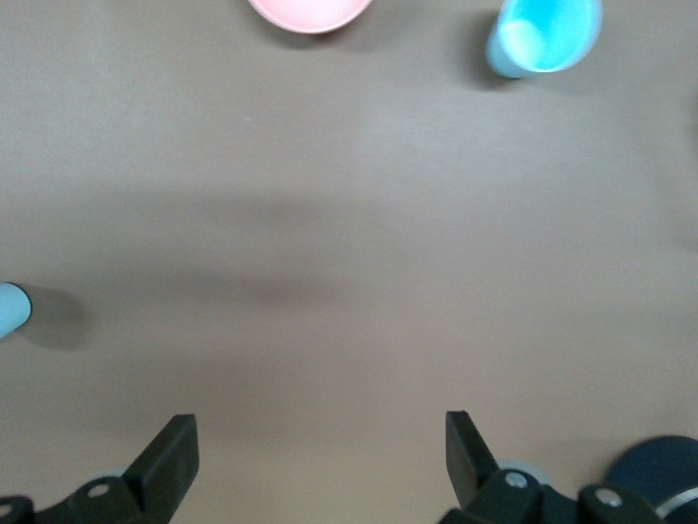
Tell which is farther away: the spot at (352,503) or the spot at (576,176).

the spot at (352,503)

Kindly provide the distance between the saucepan at (653,479) and the spot at (537,82).

approx. 45.6 cm

the depth at the spot at (467,265)?

approx. 48.5 cm

What's the distance from my viewpoint to the saucepan at (653,479)?

approx. 46.9 cm

